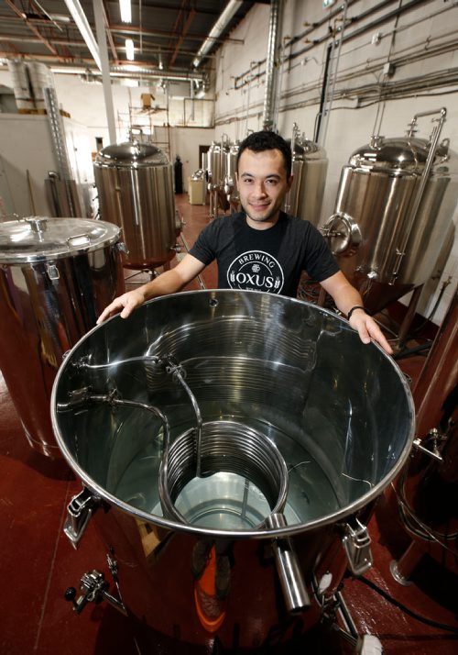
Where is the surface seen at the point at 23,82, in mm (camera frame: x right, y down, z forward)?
(-1641, -1955, 2570)

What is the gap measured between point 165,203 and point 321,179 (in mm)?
1610

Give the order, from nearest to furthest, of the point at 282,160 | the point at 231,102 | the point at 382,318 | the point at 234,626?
the point at 234,626 < the point at 282,160 < the point at 382,318 < the point at 231,102

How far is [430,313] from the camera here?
8.18 ft

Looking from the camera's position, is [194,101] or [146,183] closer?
[146,183]

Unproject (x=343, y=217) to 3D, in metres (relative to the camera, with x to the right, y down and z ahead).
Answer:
(0.78, -0.75, 2.22)

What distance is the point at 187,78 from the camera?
965 cm

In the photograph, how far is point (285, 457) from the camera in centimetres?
117

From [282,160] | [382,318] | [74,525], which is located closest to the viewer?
[74,525]

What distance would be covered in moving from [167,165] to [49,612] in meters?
2.48

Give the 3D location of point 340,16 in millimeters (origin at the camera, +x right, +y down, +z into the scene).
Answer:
(1107, -3095, 3205)

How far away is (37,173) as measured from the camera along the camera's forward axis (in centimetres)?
268

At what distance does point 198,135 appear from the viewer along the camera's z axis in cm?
897

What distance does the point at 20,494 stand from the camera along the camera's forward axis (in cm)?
133

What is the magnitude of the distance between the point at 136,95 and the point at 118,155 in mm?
10074

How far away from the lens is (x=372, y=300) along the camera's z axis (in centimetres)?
229

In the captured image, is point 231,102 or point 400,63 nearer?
point 400,63

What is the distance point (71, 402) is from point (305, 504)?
32.1 inches

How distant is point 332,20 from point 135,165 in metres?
2.96

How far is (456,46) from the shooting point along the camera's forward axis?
2.03 m

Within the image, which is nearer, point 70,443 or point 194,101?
point 70,443

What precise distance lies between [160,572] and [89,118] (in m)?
12.4

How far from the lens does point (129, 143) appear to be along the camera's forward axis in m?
2.31
